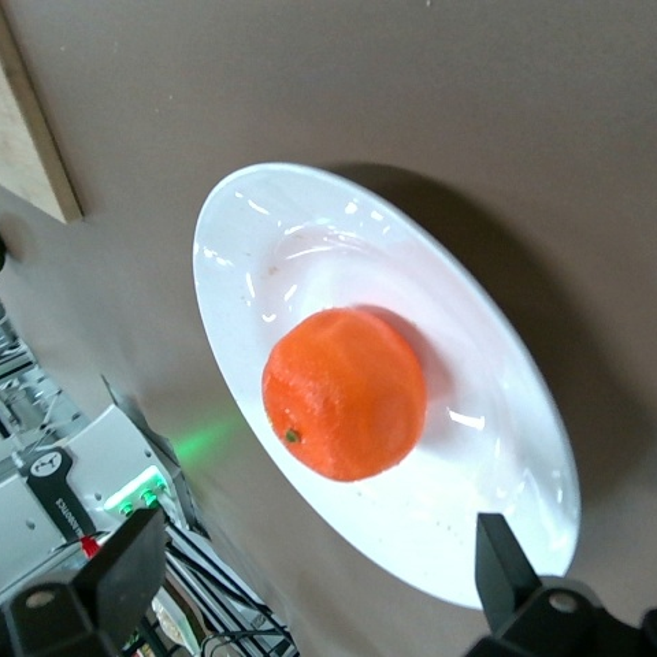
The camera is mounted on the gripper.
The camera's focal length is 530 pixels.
Measured left/right from the fingertips, the plate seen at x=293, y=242 sits 0.017 meters left.
Measured left/right from the fingertips, the orange seen at x=342, y=377 sits 0.005 meters right.
Along where the gripper points, the separation between its tips and the plate is 0.078 meters.
